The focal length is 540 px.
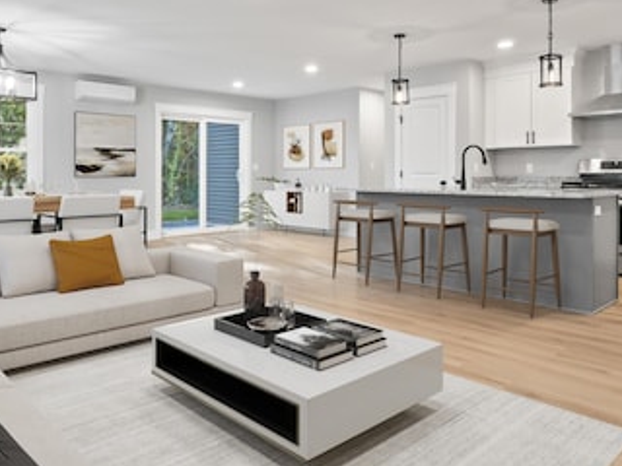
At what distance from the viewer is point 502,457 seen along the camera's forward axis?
2.25 metres

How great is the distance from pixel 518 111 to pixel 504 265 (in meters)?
2.86

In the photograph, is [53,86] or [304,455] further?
[53,86]

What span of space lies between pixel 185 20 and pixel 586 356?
14.0 ft

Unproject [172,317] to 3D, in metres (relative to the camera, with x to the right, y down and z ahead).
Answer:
(-0.88, 0.52, 3.46)

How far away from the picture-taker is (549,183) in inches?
266

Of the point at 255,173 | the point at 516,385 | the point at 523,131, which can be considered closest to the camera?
the point at 516,385

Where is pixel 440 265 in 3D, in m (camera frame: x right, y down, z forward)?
(1.08, 0.25, 4.62)

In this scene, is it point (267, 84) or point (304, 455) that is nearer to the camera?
point (304, 455)

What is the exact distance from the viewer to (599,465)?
2.22 meters

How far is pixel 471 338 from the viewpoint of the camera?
12.1 feet

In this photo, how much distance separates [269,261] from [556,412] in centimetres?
446

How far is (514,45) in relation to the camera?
5.98 meters

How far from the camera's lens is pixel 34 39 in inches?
219

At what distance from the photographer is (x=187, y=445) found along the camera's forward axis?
7.54ft

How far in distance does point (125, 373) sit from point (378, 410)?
1.46 metres

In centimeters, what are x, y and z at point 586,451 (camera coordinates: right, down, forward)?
(110, 87, 231)

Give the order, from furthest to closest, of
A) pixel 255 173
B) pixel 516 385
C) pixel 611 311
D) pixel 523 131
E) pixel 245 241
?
pixel 255 173, pixel 245 241, pixel 523 131, pixel 611 311, pixel 516 385

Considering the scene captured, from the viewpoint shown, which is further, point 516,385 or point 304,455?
point 516,385

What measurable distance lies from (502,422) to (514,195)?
8.33 ft

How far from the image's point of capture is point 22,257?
328 cm

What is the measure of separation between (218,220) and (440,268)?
5.85 m

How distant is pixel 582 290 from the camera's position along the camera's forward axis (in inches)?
172
